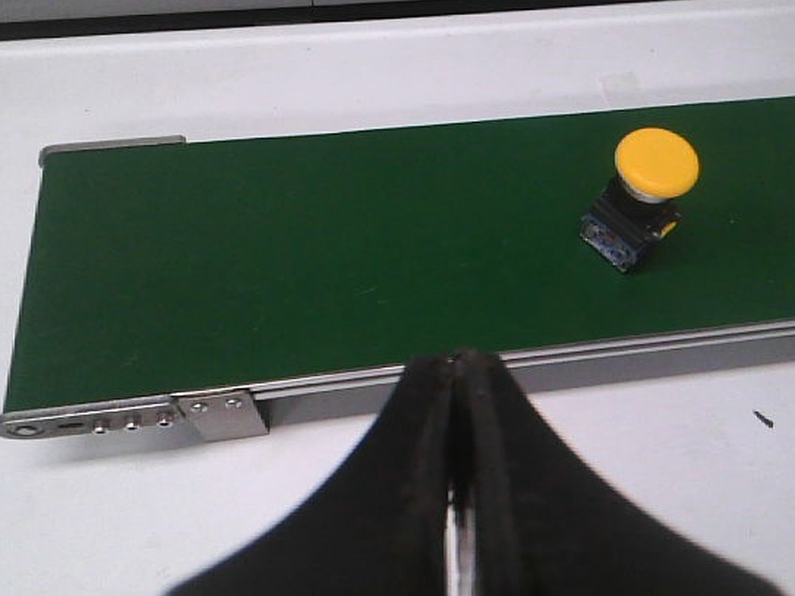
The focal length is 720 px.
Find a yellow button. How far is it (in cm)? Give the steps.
Location: (658, 161)
Edge pixels: (615, 152), (698, 172)
Apparent size = √((698 - 615)² + (172 - 152)²) = 85 px
True size ≈ 3.7 cm
Distance from the camera = focal length × true size / apparent size = 720 × 3.7 / 85 = 31.3 cm
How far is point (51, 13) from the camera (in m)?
0.527
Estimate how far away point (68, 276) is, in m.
0.363
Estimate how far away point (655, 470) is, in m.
0.400
